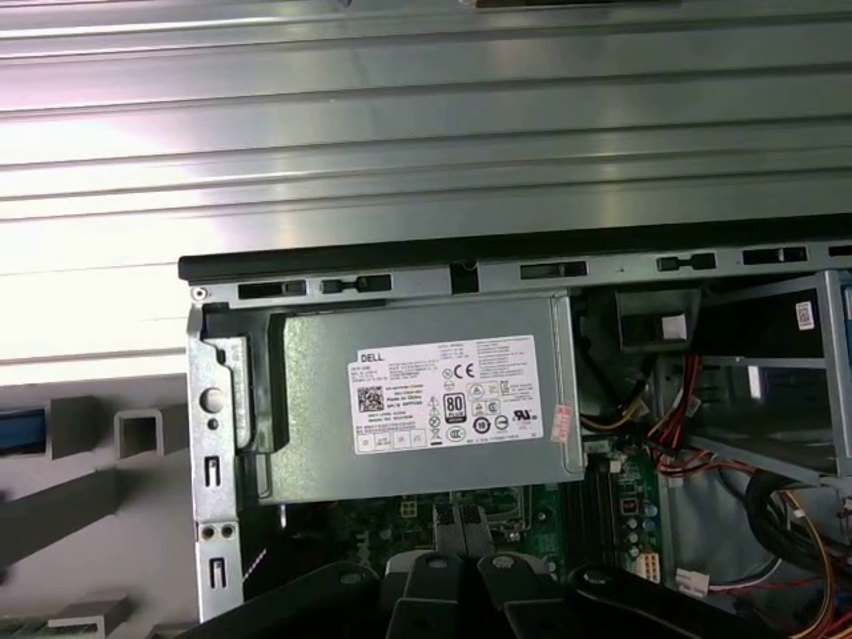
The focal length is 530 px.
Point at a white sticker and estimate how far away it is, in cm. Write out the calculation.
Pixel: (447, 393)
Opposite edges: (352, 403), (539, 386)
Span in pixels = √((539 − 352)² + (403 − 386)²) = 188 px
Real span ≈ 7.7 cm
Depth = focal length × real span ÷ span in pixels = 530 × 7.7 ÷ 188 = 21.7 cm
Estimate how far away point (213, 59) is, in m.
0.383
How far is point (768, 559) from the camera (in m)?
0.363
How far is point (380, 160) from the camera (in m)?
0.382
